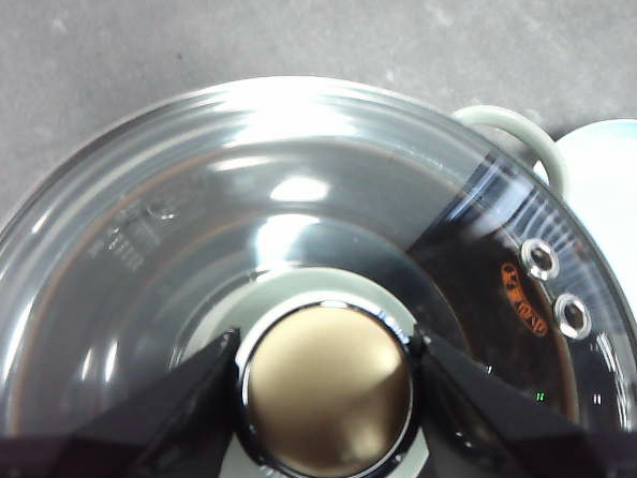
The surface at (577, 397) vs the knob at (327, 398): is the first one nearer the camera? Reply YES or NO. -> NO
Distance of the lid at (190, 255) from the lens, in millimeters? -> That's 199mm.
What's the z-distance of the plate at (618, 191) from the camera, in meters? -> It's roughly 0.363m from the lens.
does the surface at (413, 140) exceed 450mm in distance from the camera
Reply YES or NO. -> NO
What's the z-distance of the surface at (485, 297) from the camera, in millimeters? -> Approximately 194mm.
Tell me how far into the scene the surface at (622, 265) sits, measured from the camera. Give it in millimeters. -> The camera is 346mm from the surface at (622, 265).
